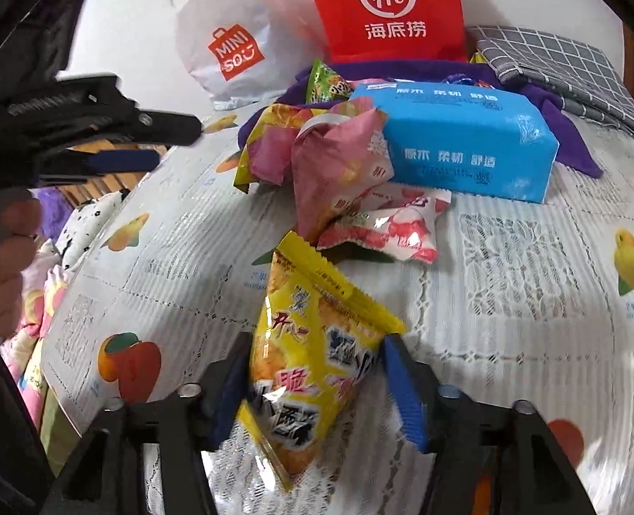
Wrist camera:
Which lies at a shorter distance from the camera: point [287, 75] or the yellow snack packet at [309, 366]?
yellow snack packet at [309, 366]
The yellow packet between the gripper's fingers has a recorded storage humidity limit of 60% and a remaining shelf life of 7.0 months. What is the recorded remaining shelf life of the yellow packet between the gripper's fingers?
Its recorded remaining shelf life is 7.0 months.
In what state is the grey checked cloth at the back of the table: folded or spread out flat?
The grey checked cloth is folded.
Let me know the depth of point [344, 205]. (Unit: centimetres) A rough figure will do.
15
From where the camera sits, does point [284, 434] lie nearer than point [350, 115]?
yes
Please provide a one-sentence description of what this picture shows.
A black gripper is positioned around a yellow snack packet on a table with a patterned cover, with other colourful packets, a blue package, cloths and bags behind it.
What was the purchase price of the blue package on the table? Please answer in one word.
Unknown
